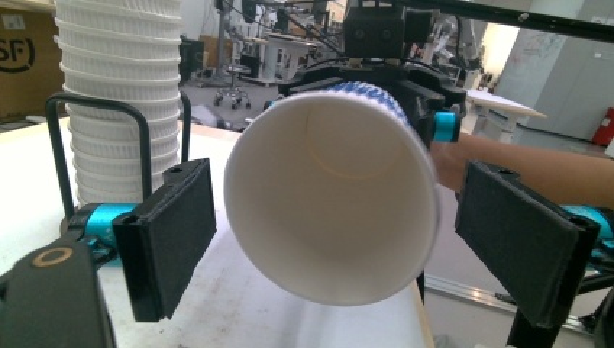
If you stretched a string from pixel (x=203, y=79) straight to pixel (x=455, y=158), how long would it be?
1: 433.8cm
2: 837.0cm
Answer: 1: 433.8cm
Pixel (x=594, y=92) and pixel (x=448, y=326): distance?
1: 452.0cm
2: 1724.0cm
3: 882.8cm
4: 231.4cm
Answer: 1: 452.0cm
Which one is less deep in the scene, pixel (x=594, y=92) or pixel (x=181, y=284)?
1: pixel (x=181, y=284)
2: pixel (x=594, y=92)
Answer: 1: pixel (x=181, y=284)
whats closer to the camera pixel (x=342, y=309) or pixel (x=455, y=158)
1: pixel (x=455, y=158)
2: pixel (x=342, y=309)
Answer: 2: pixel (x=342, y=309)
